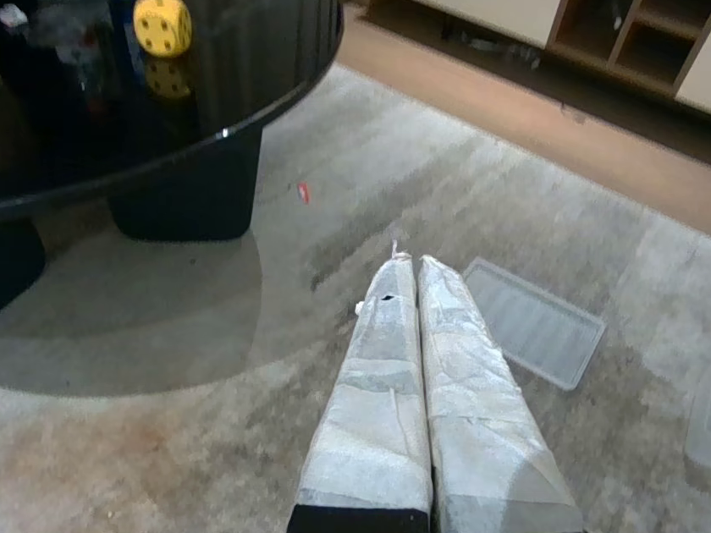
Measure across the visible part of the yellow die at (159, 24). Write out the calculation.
Actual span ≈ 6.0 cm
Endpoints: (134, 24), (190, 24)
Span in the image = 190 - 134 = 56 px
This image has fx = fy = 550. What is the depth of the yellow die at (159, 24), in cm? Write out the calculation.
Depth = focal length * actual span / span in the image = 550 * 6.0 / 56 = 58.9 cm
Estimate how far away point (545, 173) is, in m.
1.30
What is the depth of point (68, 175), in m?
0.46
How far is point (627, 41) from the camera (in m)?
1.41
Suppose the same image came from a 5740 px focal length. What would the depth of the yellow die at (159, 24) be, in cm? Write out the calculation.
Depth = focal length * actual span / span in the image = 5740 * 6.0 / 56 = 615.0 cm
